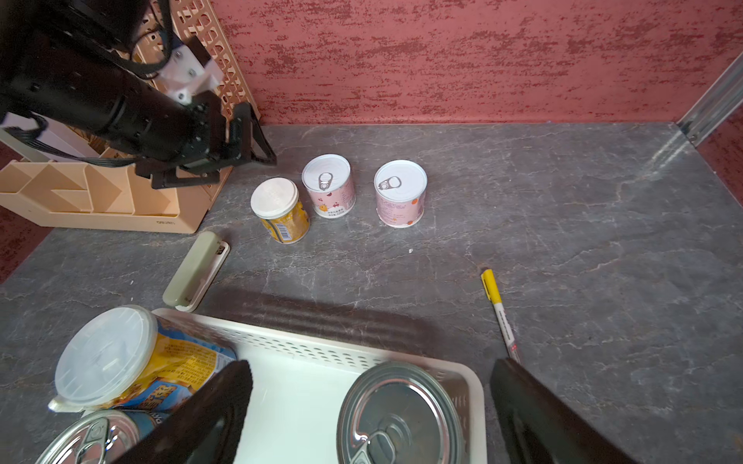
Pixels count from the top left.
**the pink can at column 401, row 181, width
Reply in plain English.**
The pink can at column 401, row 181: about 6.7 centimeters.

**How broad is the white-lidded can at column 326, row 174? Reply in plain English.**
It measures about 6.8 centimeters.

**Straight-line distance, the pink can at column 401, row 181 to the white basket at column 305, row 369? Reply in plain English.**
Close to 25.9 centimeters.

